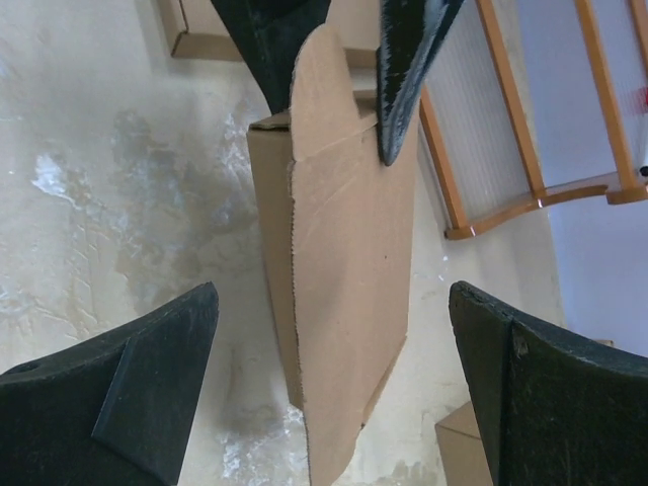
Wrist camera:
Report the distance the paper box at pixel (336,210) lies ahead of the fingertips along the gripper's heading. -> Looks like 0.031 metres.
